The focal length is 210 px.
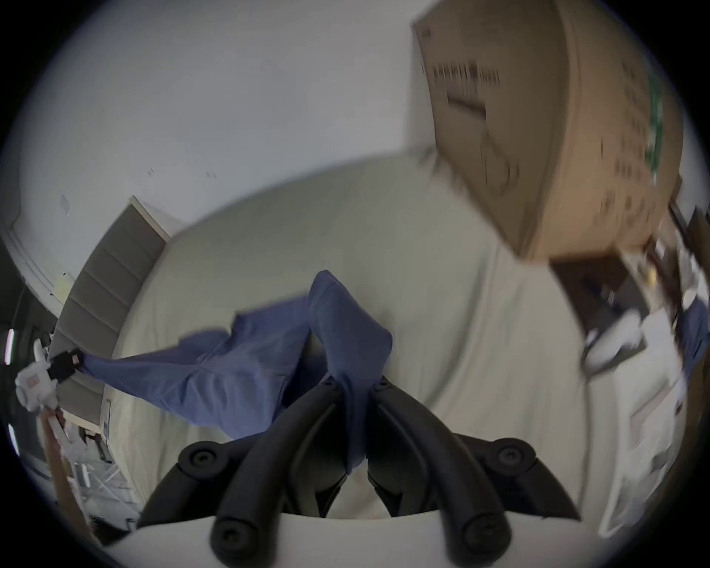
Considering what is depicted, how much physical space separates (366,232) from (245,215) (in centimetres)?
49.5

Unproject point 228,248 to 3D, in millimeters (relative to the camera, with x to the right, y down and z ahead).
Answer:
(-374, -106, 549)

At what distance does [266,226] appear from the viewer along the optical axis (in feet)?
1.81

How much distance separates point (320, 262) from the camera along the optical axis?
1.316ft

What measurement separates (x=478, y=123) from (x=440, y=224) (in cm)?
23.9

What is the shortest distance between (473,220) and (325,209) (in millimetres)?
354

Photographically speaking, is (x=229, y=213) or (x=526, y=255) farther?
(x=229, y=213)

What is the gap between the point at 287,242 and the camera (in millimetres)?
473

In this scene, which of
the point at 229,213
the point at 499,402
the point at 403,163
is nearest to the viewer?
the point at 499,402

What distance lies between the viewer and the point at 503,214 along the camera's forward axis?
316 millimetres

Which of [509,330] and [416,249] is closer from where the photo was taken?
[509,330]

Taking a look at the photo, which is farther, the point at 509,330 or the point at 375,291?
the point at 375,291

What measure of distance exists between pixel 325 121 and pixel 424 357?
0.78m

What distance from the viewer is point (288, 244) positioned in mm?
465

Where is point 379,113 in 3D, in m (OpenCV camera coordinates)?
(0.087, -0.596, 0.574)

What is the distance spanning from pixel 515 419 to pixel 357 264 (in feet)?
1.11

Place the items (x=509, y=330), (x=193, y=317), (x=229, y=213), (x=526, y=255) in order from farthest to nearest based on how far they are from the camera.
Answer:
(x=229, y=213), (x=193, y=317), (x=526, y=255), (x=509, y=330)

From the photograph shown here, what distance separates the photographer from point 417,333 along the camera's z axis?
270 millimetres

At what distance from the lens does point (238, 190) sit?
0.81 m

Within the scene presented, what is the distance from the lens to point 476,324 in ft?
0.83

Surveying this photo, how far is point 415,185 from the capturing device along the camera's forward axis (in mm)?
489

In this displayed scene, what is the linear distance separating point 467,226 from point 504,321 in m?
0.21

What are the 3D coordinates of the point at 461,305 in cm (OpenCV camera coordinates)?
(15.3, 3.0, 27.5)
